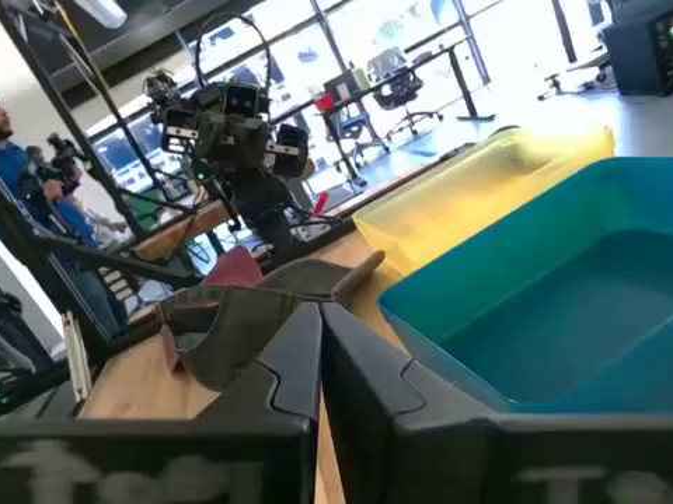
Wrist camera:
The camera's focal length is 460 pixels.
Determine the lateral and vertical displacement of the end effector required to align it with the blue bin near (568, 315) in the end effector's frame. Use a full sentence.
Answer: To center the blue bin near (568, 315) on the tool axis, the gripper moves 8.3 inches right and 4.5 inches down.
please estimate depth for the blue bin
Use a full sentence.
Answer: From the viewpoint of this photo, the blue bin is 13.9 inches away.
